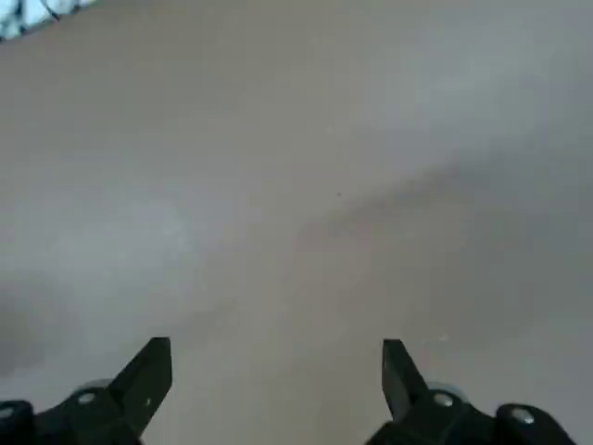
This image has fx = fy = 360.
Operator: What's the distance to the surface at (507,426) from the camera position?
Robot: 8.7 cm
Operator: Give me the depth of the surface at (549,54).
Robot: 40.4 cm
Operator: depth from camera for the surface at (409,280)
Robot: 43.7 cm
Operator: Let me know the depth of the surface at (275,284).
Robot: 43.6 cm
